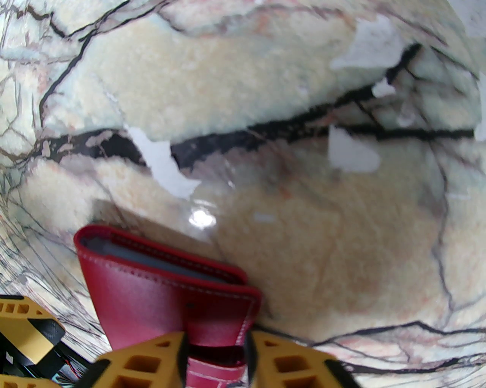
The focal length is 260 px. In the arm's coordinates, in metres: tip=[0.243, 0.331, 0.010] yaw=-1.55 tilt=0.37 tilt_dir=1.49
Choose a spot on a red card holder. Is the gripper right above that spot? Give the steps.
Red card holder: pixel (149, 290)
Where the gripper would land: (225, 322)
Offset right in the picture: about -0.025 m
Offset up in the picture: about 0.018 m
Picture right, in the arm's axes = (cos(yaw), sin(yaw)) = (cos(-1.55), sin(-1.55)) = (0.021, -1.000)
Picture up, in the arm's axes = (-sin(yaw), cos(yaw)) = (1.000, 0.021)
Move = offset right * picture right + offset up * picture up = -0.025 * (0.021, -1.000) + 0.018 * (1.000, 0.021) = (0.017, 0.025) m
Target = tip + move = (0.243, 0.331) + (0.017, 0.025) = (0.260, 0.356) m
Length of the move = sqrt(0.017^2 + 0.025^2) = 0.030 m
Lined up (within 0.02 m)? 0.030 >= 0.02, so no
